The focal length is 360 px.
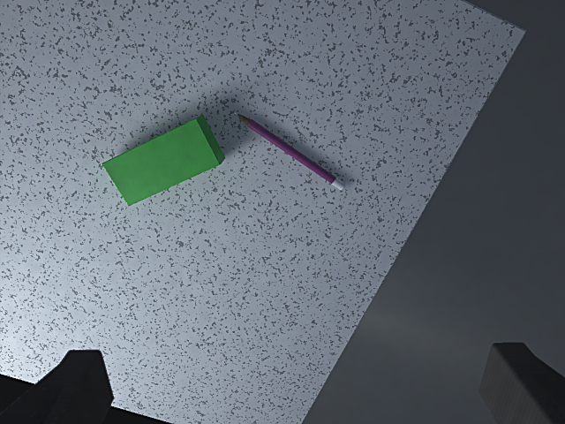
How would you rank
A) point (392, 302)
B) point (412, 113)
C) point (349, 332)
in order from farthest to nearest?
point (392, 302), point (349, 332), point (412, 113)

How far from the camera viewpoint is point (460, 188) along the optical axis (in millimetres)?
1035

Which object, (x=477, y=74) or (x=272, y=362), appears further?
(x=272, y=362)

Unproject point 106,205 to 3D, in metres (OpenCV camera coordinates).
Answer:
(-0.186, -0.007, 0.380)

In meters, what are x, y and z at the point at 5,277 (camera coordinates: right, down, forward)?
(-0.317, 0.075, 0.411)

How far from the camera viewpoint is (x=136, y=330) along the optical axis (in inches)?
17.16

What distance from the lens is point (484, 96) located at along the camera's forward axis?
0.340 meters

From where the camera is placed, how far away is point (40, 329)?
17.18 inches

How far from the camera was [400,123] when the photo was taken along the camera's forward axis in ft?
1.144

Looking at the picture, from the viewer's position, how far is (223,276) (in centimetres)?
40.9

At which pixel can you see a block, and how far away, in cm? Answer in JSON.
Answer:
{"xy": [165, 161], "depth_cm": 33.2}

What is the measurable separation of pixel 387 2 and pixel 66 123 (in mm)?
320

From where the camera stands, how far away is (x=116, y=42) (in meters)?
0.326

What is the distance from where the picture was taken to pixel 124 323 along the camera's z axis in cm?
43.2

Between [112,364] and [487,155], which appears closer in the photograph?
[112,364]

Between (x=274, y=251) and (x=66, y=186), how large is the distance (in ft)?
0.748

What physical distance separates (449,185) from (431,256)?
0.227 m

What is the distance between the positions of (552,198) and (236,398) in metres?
1.057

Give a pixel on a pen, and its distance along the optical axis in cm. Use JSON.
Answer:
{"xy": [291, 152], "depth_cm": 35.1}
